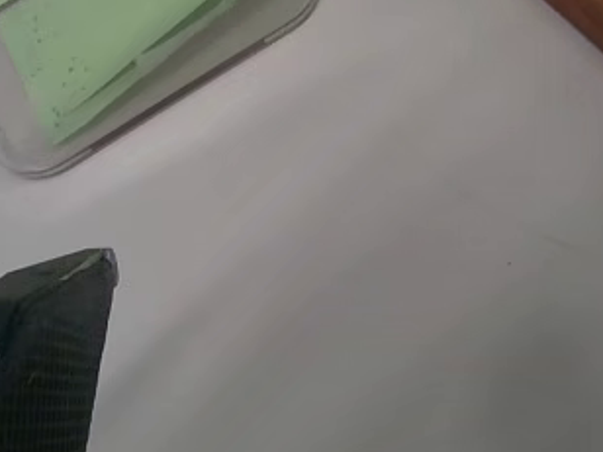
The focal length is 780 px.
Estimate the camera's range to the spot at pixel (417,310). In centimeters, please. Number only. 17.2
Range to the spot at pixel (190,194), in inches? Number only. 7.7
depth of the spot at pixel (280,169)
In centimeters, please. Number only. 19.3
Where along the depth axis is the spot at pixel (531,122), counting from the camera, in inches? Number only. 7.2
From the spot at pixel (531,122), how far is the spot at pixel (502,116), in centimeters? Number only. 0.7
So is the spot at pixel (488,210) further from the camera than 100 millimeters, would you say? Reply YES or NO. YES
